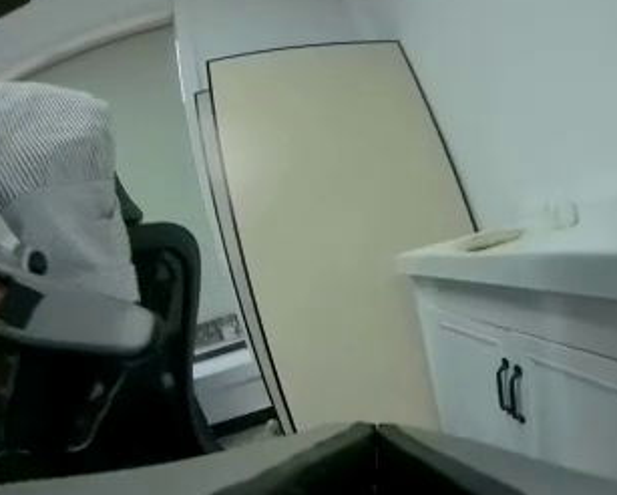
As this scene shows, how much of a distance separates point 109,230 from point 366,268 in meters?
0.868

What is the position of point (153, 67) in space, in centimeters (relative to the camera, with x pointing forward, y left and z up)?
(183.8, 105.6, 117.6)

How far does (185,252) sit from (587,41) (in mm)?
985

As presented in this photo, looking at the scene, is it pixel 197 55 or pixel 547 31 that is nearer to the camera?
pixel 547 31

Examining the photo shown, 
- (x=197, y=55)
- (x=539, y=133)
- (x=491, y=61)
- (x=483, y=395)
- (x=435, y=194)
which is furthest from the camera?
(x=197, y=55)

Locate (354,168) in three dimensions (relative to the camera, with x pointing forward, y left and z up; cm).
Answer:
(115.1, -17.2, 30.9)

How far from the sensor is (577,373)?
285mm

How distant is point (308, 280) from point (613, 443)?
36.57 inches

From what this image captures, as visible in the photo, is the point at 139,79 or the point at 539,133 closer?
the point at 539,133

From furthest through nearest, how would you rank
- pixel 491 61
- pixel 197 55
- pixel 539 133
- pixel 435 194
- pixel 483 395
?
1. pixel 197 55
2. pixel 435 194
3. pixel 491 61
4. pixel 539 133
5. pixel 483 395

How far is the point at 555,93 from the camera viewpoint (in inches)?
23.99

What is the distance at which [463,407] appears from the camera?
0.626m

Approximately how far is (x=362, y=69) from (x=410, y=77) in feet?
0.748

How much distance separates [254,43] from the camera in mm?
1663

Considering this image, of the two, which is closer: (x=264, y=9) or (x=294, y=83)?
(x=294, y=83)

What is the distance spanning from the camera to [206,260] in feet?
5.552

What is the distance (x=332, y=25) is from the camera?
1.689 m

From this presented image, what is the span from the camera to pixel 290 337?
1.012 meters

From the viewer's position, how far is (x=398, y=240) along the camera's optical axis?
1.089 m

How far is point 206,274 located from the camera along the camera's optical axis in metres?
1.688

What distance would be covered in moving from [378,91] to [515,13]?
66.0cm

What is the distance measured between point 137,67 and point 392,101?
1.732 metres

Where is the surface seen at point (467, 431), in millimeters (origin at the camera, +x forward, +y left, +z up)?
(625, -392, -478)
